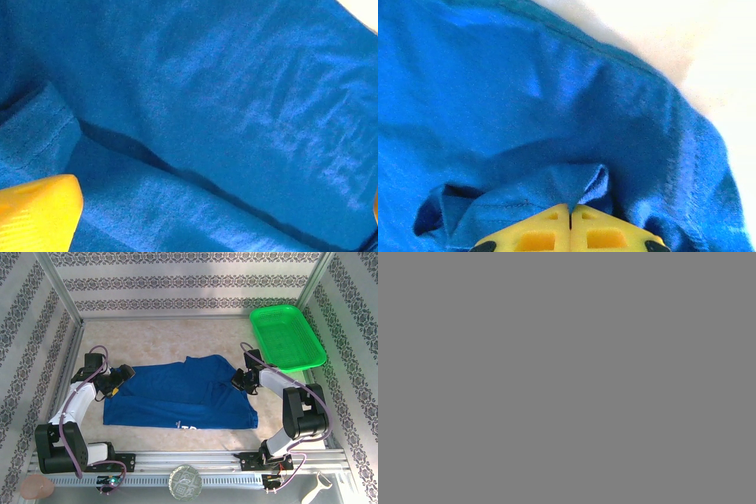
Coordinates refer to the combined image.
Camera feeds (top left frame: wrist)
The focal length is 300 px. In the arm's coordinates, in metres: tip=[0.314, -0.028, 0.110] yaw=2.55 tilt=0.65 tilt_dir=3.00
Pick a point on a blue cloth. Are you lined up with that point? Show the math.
Blue cloth: at (215, 52)
Going straight down, the gripper lands at: (136, 119)
Gap right in the picture: about 0.053 m
Gap up in the picture: about 0.037 m
Picture right, in the arm's axes = (cos(yaw), sin(yaw)) = (cos(2.55), sin(2.55)) = (-0.830, 0.558)
Picture up, in the arm's axes = (-sin(yaw), cos(yaw)) = (-0.558, -0.830)
Move = gap right * picture right + gap up * picture up = 0.053 * (-0.830, 0.558) + 0.037 * (-0.558, -0.830) = (-0.065, -0.001) m
Target = tip + move = (0.314, -0.028) + (-0.065, -0.001) = (0.249, -0.029) m
Distance to move = sqrt((-0.065)^2 + (-0.001)^2) = 0.065 m
Lined up (within 0.02 m)? 0.065 >= 0.02, so no
